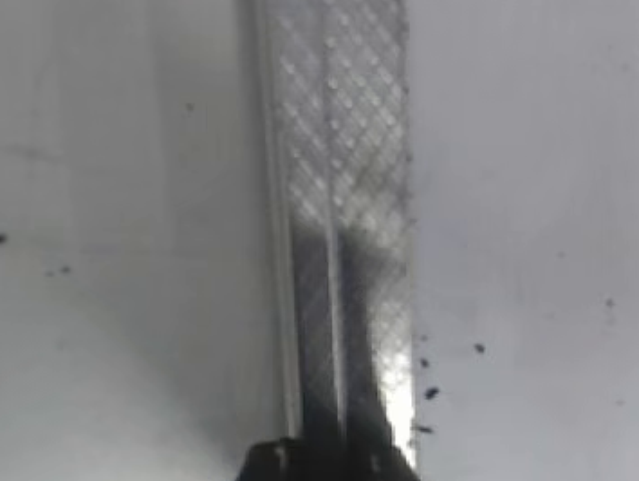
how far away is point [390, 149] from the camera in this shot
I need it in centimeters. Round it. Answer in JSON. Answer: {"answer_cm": 11}
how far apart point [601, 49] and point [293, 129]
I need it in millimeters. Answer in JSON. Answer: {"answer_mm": 41}
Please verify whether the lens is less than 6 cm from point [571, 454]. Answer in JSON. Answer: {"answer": false}
